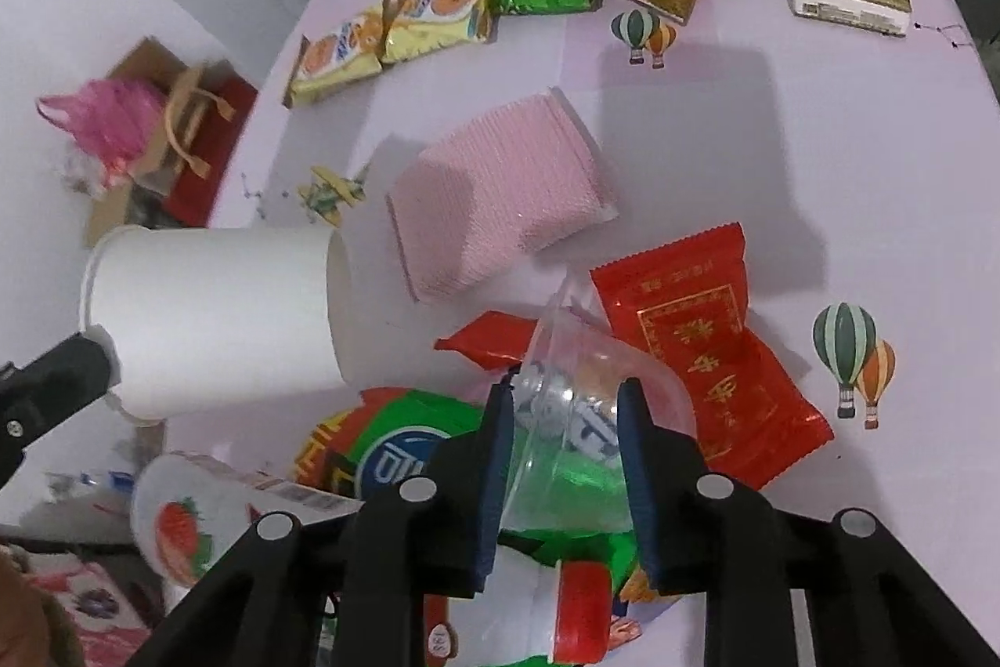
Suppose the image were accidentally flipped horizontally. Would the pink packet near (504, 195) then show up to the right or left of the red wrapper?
right
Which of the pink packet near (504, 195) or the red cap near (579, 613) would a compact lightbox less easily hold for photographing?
the pink packet
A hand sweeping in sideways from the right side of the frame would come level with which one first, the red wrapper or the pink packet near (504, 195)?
the red wrapper
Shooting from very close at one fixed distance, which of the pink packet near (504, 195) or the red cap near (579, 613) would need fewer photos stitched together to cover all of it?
the red cap
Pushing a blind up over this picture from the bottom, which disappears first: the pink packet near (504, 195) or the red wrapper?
the red wrapper
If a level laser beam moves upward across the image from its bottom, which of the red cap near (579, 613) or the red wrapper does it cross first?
the red cap
